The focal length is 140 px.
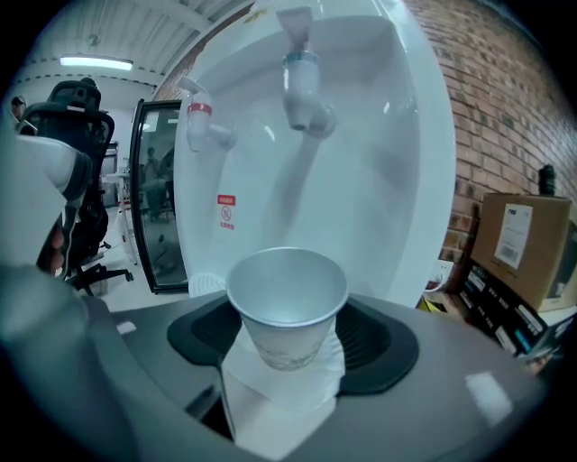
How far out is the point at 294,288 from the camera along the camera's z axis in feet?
0.31

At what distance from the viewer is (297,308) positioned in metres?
0.10

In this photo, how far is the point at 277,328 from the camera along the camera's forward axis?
0.05m

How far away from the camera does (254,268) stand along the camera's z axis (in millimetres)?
89

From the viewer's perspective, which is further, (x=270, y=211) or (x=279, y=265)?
(x=270, y=211)

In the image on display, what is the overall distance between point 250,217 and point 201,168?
0.10 meters

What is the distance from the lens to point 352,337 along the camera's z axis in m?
0.06

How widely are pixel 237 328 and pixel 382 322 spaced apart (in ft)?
0.28

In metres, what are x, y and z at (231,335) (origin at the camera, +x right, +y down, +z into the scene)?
(-0.036, 0.067, 0.068)

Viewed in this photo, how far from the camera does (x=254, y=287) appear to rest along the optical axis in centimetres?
9.0

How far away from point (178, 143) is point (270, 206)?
17.5 cm

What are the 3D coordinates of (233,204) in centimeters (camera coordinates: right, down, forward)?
(-6.9, -2.9, 15.8)

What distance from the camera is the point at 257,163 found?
0.441 feet

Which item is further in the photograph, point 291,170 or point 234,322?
point 291,170

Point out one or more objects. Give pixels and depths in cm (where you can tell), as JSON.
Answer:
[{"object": "empty white paper cup", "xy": [287, 307], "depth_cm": 9.6}, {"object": "white water dispenser", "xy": [361, 171]}, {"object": "red lever", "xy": [200, 122]}]

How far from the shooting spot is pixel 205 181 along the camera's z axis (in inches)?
6.39

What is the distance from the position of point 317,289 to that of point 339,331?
0.03 meters

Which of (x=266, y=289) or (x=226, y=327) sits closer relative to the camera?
(x=226, y=327)
